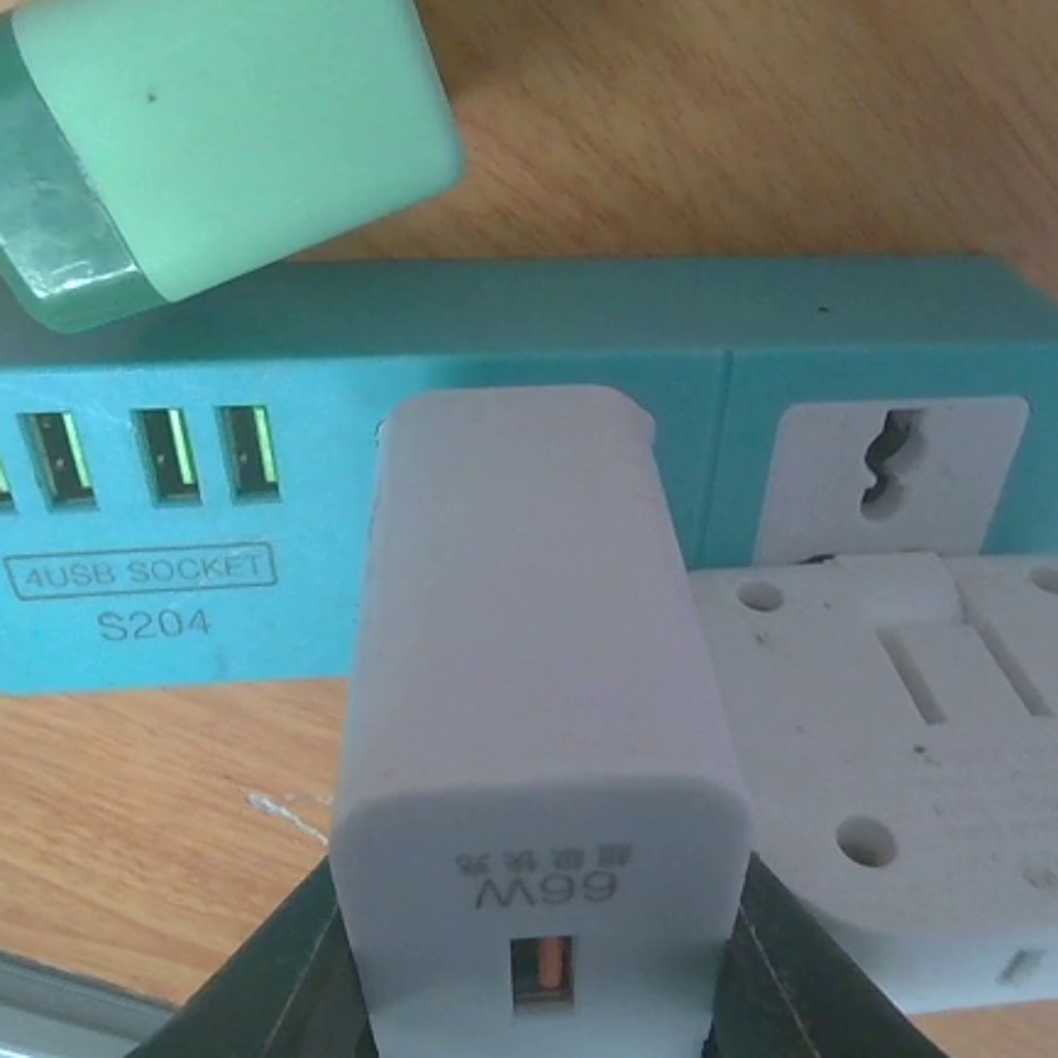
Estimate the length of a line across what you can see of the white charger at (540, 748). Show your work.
Physical size ≈ 2.6 cm
Edge pixels: (344, 756), (732, 741)
Size in the image = sqrt((732 - 344)^2 + (756 - 741)^2) = 388 px
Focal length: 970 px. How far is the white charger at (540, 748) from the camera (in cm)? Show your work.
Depth = focal length * physical size / size in the image = 970 * 2.6 / 388 = 6.5 cm
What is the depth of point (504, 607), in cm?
7.3
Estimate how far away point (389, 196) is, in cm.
9.0
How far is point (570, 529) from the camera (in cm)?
8.2
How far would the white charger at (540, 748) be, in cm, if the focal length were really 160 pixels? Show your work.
Depth = focal length * physical size / size in the image = 160 * 2.6 / 388 = 1.1 cm
